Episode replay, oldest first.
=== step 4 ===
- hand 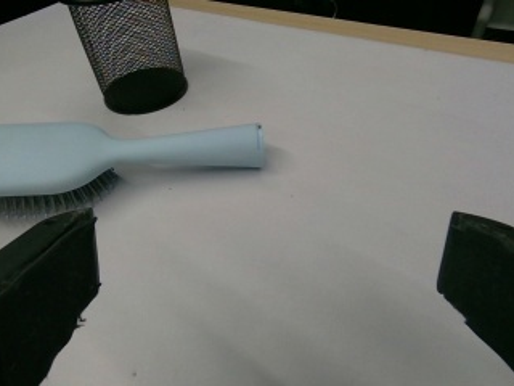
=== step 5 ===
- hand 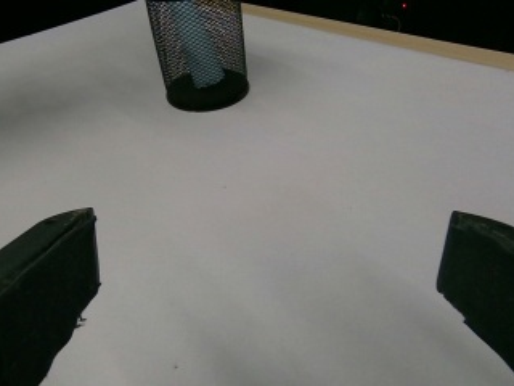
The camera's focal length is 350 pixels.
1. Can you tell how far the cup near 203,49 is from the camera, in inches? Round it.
11 inches
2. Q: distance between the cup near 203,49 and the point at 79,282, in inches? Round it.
10 inches
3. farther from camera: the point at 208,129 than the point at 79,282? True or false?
true
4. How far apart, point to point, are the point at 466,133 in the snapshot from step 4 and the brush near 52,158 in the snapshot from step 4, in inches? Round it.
11 inches
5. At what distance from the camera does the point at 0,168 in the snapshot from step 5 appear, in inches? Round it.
11 inches
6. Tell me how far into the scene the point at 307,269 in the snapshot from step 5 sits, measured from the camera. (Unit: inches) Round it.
8 inches
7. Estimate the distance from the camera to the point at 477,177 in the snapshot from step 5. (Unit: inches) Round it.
9 inches
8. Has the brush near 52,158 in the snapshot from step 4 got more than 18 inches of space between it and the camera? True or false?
false
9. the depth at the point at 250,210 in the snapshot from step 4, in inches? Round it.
9 inches
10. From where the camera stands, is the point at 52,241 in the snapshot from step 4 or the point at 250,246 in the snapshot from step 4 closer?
the point at 52,241 in the snapshot from step 4
